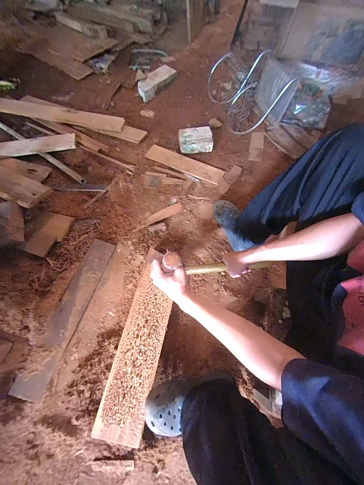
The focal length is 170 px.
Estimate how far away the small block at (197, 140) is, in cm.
92.5
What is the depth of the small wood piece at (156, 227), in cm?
72.6
